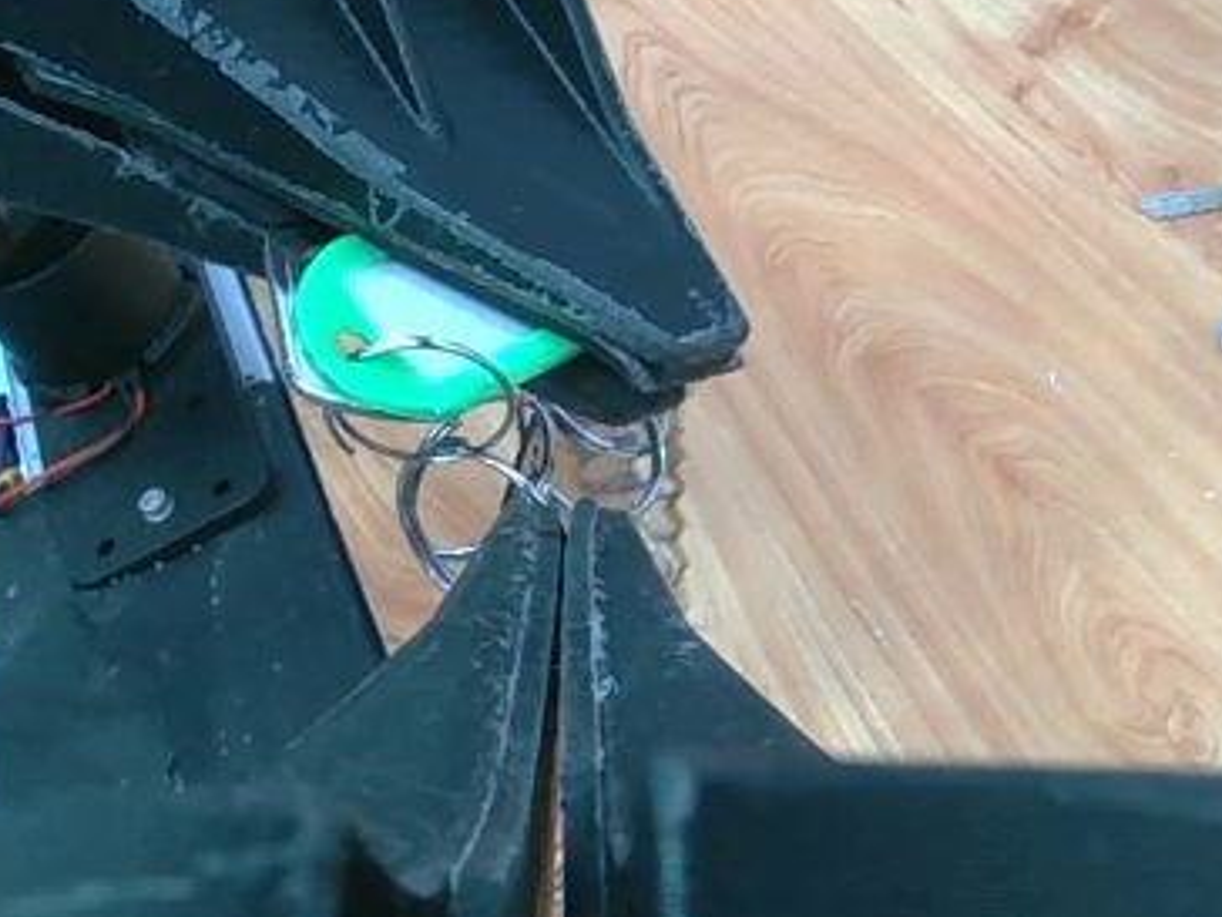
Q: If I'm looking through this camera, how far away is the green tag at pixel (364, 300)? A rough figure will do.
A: 148 mm
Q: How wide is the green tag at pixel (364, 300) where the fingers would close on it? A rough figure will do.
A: 15 mm
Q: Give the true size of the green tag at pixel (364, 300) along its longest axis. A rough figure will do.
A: 23 mm
